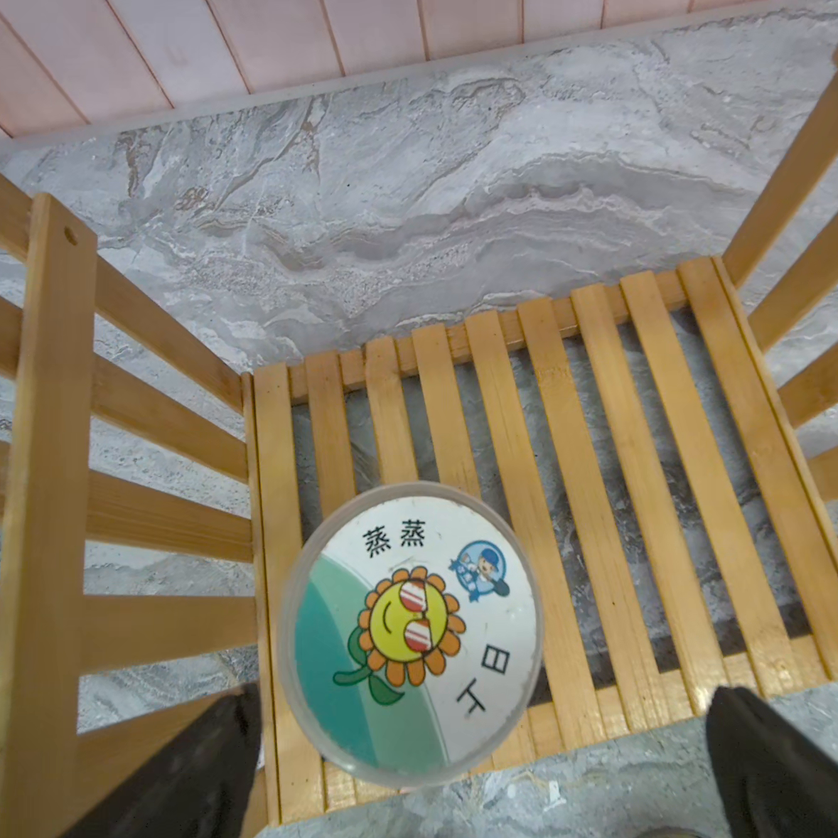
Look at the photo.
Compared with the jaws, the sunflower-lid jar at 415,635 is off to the left.
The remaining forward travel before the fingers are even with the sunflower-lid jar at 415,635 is 4.1 centimeters.
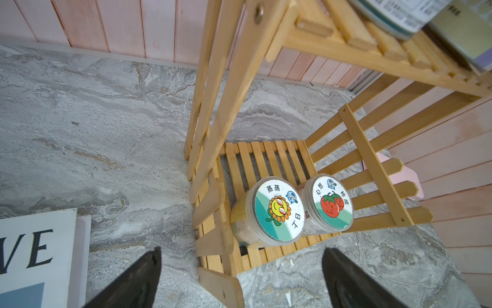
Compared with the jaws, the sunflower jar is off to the right.
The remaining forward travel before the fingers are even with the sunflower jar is 10.9 centimeters.
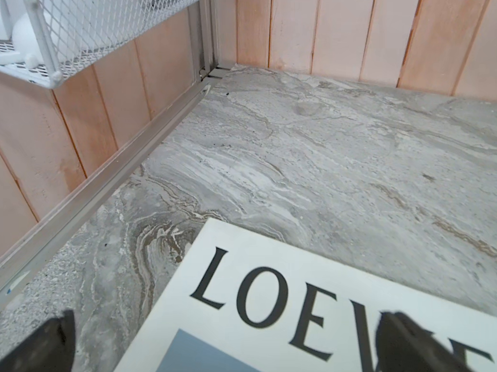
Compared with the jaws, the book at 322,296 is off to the right.
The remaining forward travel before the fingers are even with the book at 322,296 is 5.2 centimeters.
